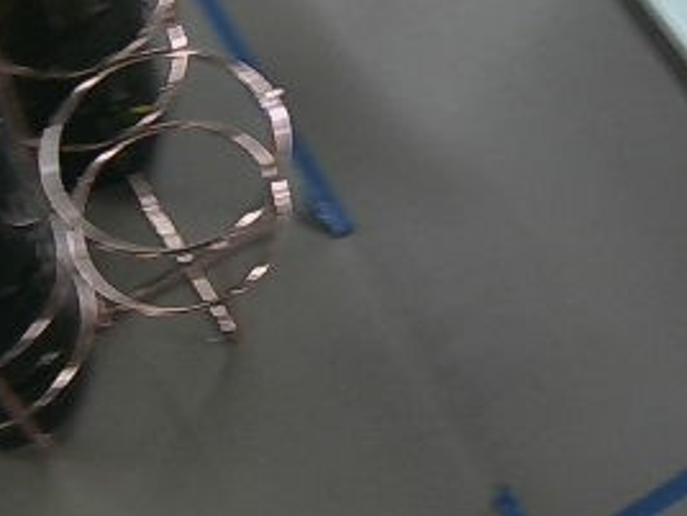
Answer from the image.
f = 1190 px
the spot at (537, 6) depth: 60 cm
which farther the spot at (1, 363) vs the spot at (139, 445): The spot at (139, 445)
camera range to the spot at (493, 211): 55 cm
sensor-to-spot at (314, 186) distance: 55 cm
